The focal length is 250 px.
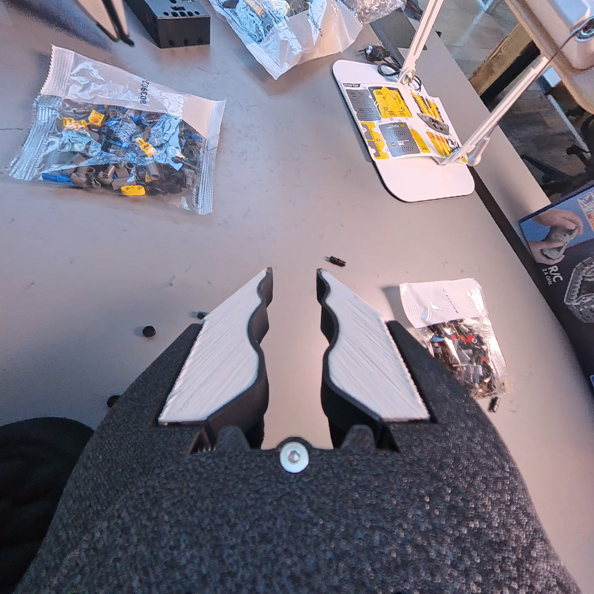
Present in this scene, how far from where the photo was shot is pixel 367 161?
30.4 cm

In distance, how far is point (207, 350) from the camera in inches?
3.24

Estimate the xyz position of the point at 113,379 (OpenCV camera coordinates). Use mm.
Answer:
(-117, 53, 159)

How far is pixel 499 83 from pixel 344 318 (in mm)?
2245

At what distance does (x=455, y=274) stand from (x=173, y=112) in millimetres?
329

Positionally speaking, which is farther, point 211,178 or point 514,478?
point 211,178

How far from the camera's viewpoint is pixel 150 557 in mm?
39

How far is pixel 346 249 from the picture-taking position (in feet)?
0.830

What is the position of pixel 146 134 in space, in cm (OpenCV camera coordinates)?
(-12.2, -13.2, 20.2)

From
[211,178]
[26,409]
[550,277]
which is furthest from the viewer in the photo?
[550,277]

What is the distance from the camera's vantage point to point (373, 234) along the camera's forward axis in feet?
0.890

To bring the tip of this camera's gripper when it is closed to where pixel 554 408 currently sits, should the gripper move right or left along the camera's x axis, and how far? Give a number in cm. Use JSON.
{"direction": "right", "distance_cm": 29.1}

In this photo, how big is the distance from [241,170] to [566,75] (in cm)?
26.3

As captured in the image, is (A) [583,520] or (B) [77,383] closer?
(B) [77,383]

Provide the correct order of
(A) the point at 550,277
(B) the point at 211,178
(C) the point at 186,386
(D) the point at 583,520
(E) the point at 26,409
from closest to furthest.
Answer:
1. (C) the point at 186,386
2. (E) the point at 26,409
3. (B) the point at 211,178
4. (D) the point at 583,520
5. (A) the point at 550,277

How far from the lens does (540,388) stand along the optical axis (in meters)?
0.285

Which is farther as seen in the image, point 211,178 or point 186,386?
point 211,178

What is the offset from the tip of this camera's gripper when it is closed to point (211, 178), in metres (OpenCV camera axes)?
(-0.075, -0.089, 0.066)

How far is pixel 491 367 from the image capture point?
259mm

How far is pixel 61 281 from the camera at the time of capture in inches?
6.52

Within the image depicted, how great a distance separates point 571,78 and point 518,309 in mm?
233

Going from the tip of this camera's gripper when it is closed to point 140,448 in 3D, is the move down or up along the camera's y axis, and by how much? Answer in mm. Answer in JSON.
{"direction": "down", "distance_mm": 49}

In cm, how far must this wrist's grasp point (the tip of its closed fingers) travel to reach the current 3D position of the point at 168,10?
29.6

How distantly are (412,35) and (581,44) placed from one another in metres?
0.406

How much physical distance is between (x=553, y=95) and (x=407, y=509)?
13.976ft

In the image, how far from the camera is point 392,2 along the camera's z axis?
0.362 m

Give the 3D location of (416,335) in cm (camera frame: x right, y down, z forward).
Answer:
(12.0, 3.9, 25.0)
